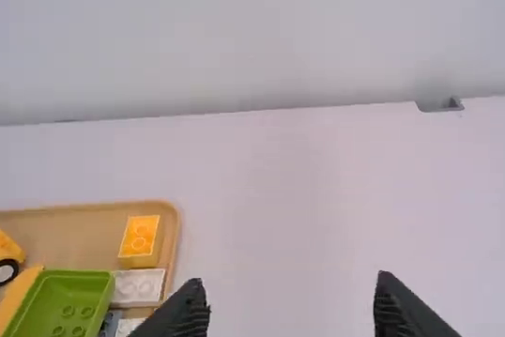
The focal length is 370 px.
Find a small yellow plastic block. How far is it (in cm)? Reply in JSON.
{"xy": [141, 242], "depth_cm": 35.3}
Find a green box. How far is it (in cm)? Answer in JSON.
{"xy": [55, 324], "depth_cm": 29.5}
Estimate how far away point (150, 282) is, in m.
0.334
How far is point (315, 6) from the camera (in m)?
0.478
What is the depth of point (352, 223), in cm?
39.2
